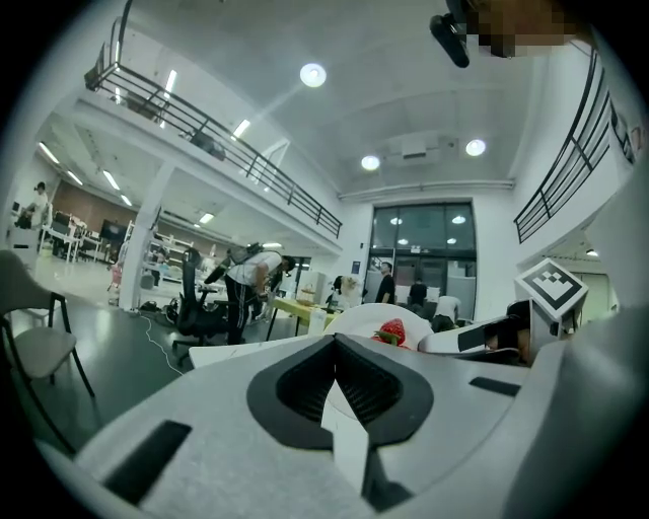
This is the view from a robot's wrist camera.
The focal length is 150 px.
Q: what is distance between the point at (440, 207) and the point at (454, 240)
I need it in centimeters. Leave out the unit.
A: 130.5
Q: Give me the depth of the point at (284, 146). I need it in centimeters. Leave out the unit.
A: 396.8
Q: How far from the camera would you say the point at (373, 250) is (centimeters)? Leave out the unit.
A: 539.5
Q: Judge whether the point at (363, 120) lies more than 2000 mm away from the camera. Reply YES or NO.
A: YES
